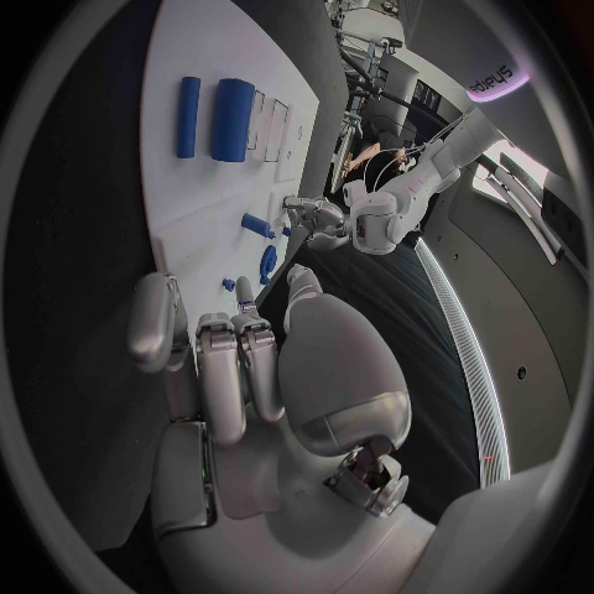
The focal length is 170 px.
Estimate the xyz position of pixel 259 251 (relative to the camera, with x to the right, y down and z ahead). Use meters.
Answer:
(-0.063, -0.068, 0.309)

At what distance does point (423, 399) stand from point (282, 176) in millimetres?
1253

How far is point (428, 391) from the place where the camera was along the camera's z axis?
85.4cm

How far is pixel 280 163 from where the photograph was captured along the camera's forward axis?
241mm

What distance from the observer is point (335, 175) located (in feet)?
5.215

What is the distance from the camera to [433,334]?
1266mm

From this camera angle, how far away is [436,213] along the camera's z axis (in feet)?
7.748

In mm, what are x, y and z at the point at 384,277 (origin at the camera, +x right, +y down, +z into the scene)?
(940, -154, 1551)

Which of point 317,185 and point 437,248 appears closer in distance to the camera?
point 317,185

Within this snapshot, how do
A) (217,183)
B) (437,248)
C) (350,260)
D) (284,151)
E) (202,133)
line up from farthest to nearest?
(437,248) → (350,260) → (284,151) → (217,183) → (202,133)

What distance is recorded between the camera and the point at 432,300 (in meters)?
1.744

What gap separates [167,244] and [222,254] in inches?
3.03

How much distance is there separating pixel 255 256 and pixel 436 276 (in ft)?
9.273

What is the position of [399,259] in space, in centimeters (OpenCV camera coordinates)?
(156.9, -44.0, 213.4)

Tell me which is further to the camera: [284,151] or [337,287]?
[337,287]

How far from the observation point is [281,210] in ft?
1.082

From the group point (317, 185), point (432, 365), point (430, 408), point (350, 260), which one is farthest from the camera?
point (350, 260)

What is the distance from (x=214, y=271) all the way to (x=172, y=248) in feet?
0.221

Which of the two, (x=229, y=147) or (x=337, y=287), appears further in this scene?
(x=337, y=287)

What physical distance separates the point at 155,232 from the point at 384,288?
1625 mm

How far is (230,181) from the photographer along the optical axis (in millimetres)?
162

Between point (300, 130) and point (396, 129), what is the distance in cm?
157.5

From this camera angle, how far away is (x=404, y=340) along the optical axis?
107.3 centimetres
